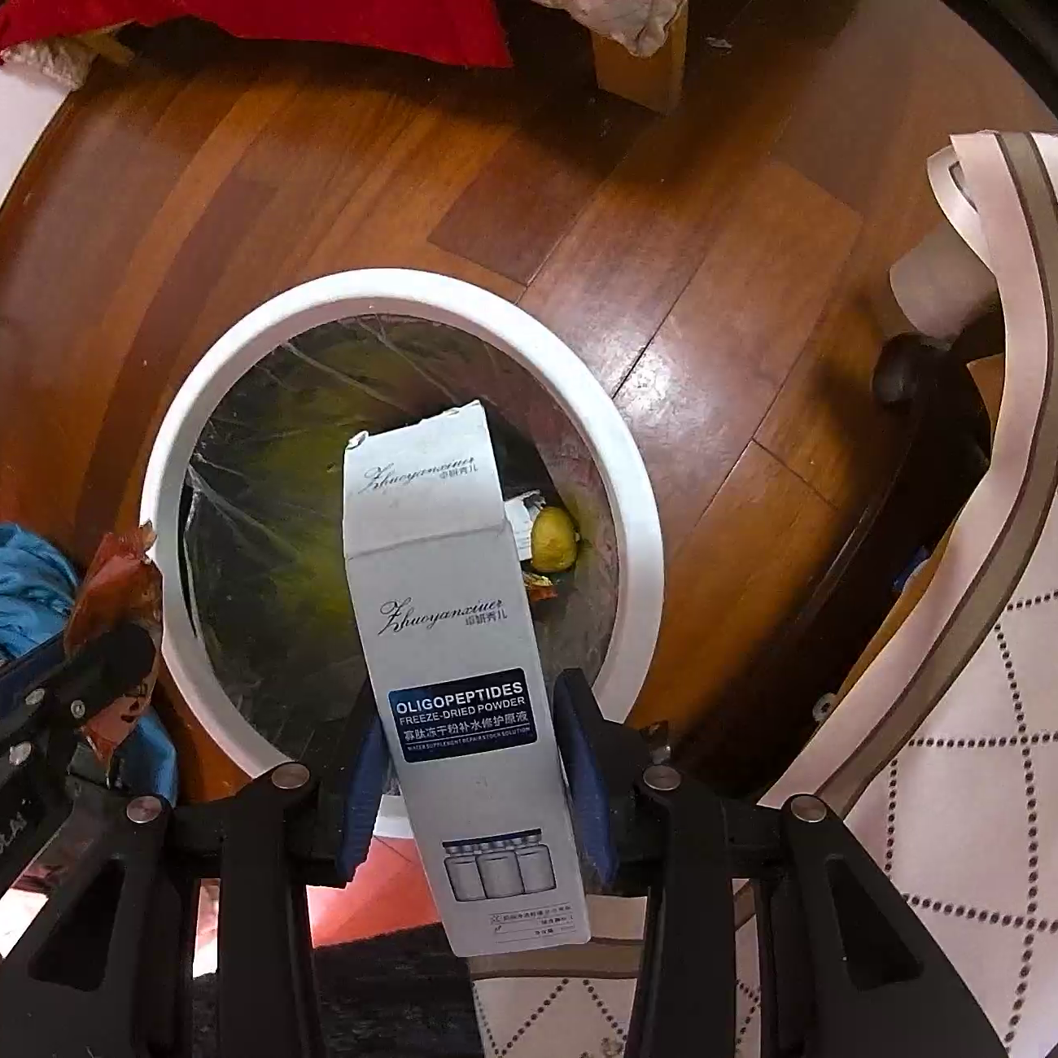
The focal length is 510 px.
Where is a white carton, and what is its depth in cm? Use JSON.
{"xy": [439, 604], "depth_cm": 9.5}
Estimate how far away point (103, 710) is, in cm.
11.4
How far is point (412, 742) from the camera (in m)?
0.10
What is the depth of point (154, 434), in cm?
53.5
